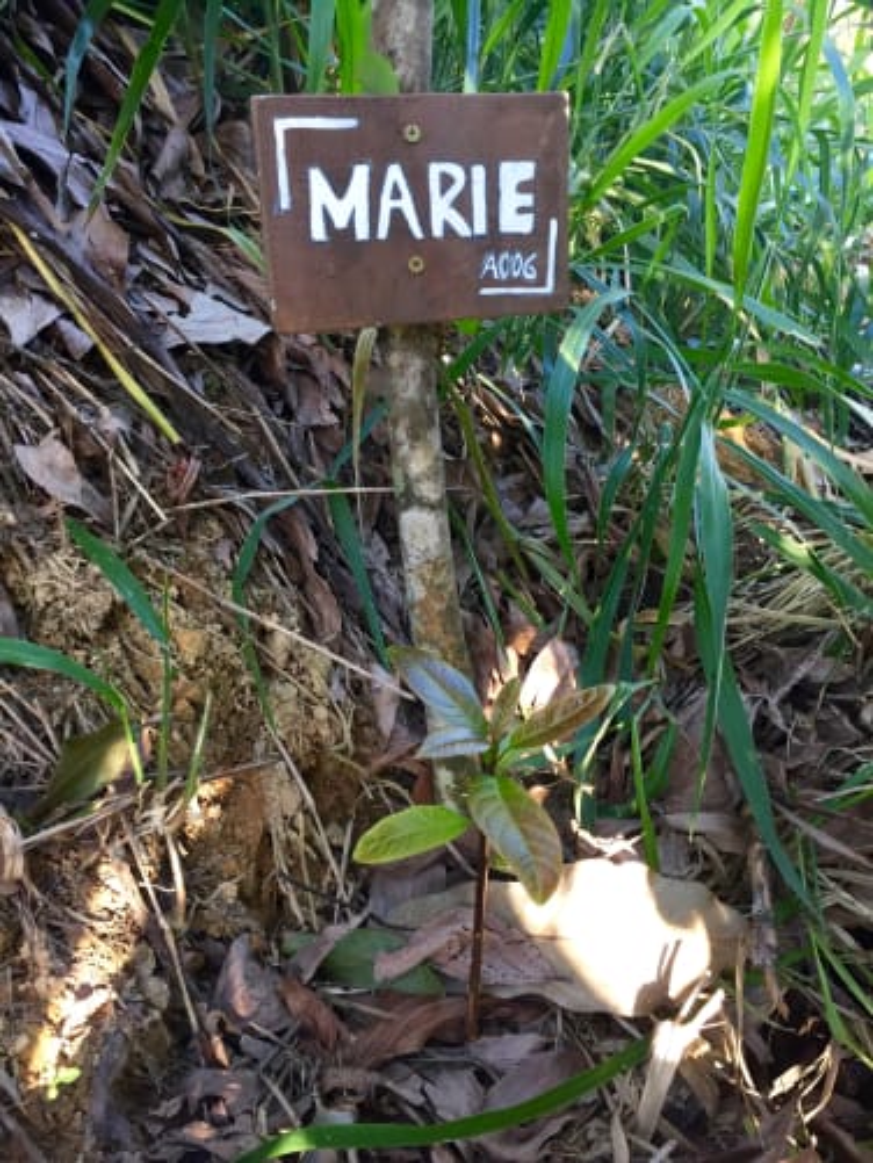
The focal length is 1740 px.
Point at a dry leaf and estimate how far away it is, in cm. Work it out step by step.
Pixel: (609, 934)
Edge pixels: (395, 915), (734, 948)
Size in pixels = sqrt((734 - 395)**2 + (948 - 915)**2) = 341 px
True size ~ 18.5 cm
Distance = focal length * true size / size in pixels = 1740 * 18.5 / 341 = 94.4 cm
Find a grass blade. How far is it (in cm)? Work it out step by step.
Pixel: (563, 412)
Edge pixels: (565, 560), (597, 295)
Size in pixels = sqrt((597 - 565)**2 + (560 - 295)**2) = 267 px
True size ~ 14.6 cm
Distance = focal length * true size / size in pixels = 1740 * 14.6 / 267 = 95.1 cm
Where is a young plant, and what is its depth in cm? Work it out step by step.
Pixel: (481, 788)
Edge pixels: (467, 1029), (514, 681)
Size in pixels = sqrt((514 - 467)**2 + (1029 - 681)**2) = 351 px
True size ~ 16.7 cm
Distance = focal length * true size / size in pixels = 1740 * 16.7 / 351 = 82.8 cm
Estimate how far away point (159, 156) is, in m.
1.152
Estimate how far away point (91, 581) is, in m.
0.958
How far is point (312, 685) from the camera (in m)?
1.007
